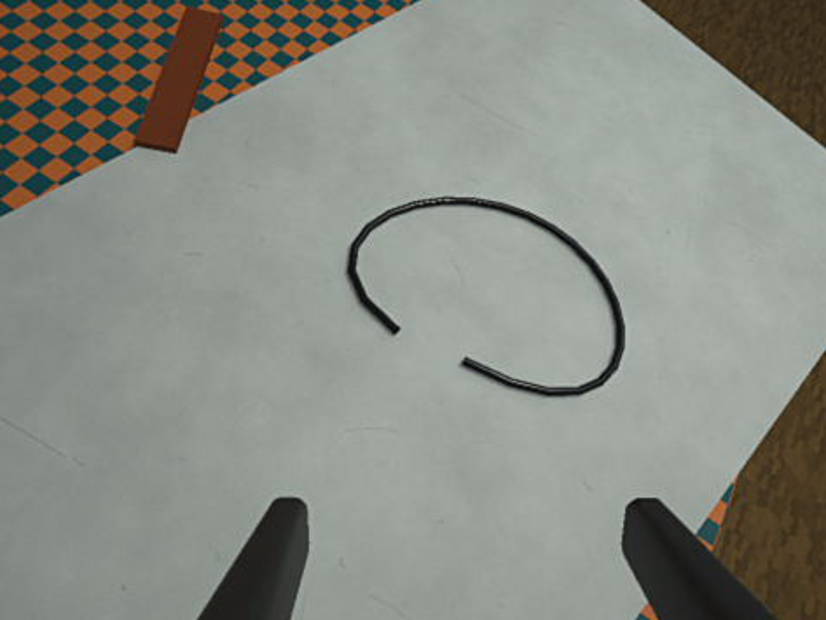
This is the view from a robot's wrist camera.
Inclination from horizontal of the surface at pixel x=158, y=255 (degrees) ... 0 deg
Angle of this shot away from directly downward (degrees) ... 27 deg
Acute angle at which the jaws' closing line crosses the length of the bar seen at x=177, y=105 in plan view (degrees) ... 84 deg
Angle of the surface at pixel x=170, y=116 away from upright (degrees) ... 90 deg
